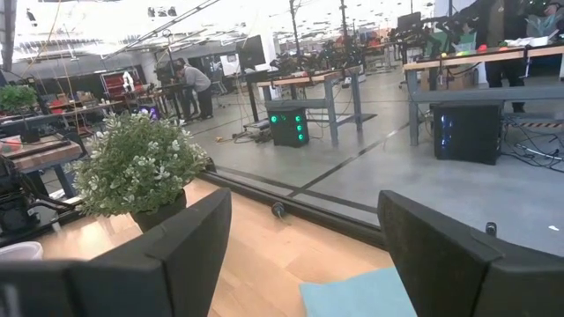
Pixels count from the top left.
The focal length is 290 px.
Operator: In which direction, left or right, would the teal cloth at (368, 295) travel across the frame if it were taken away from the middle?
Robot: Right
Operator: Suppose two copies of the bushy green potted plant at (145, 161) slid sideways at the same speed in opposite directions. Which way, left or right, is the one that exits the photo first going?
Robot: Left
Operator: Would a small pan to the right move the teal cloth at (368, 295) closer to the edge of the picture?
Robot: No
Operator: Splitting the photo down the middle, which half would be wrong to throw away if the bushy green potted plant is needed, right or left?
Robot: Left
